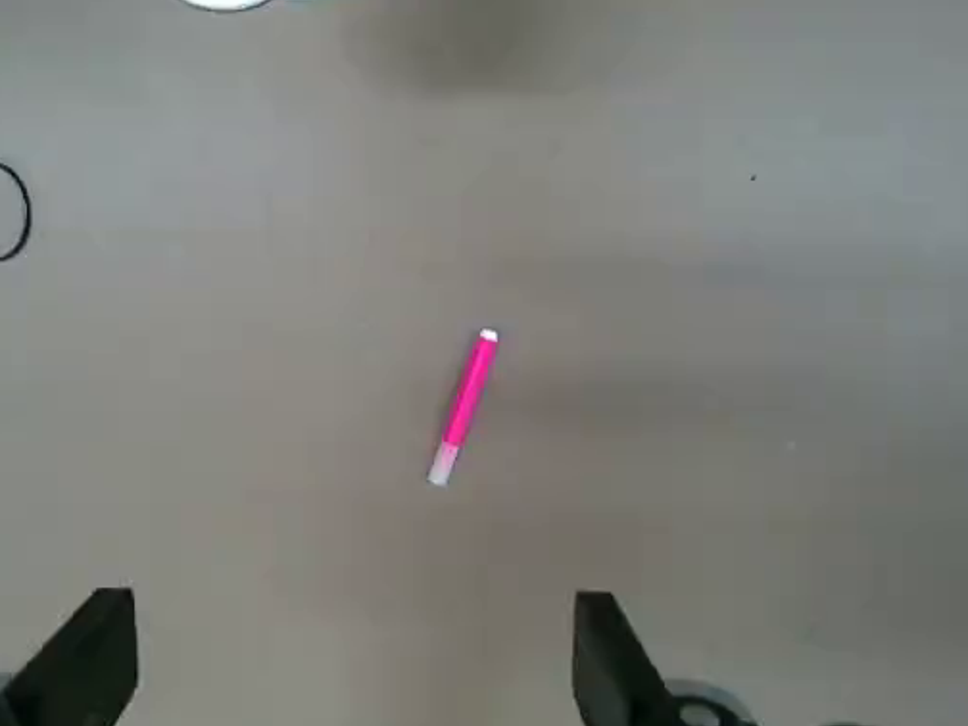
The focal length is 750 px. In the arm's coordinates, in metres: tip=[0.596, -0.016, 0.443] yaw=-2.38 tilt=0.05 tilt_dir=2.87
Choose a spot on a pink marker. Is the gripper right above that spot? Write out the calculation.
Pink marker: at (463, 410)
Going straight down, the gripper lands at: (383, 329)
Offset right in the picture ≈ 0.064 m
Offset up in the picture ≈ -0.064 m
Picture right, in the arm's axes = (cos(yaw), sin(yaw)) = (cos(-2.38), sin(-2.38)) = (-0.724, -0.690)
Picture up, in the arm's axes = (-sin(yaw), cos(yaw)) = (0.690, -0.724)
Move = offset right * picture right + offset up * picture up = 0.064 * (-0.724, -0.690) + (-0.064) * (0.690, -0.724) = (-0.090, 0.002) m
Goal = tip + move = (0.596, -0.016) + (-0.090, 0.002) = (0.506, -0.014) m
Length of the move = sqrt((-0.090)^2 + 0.002^2) = 0.090 m
Lined up (within 0.02 m)? 0.090 >= 0.02, so no
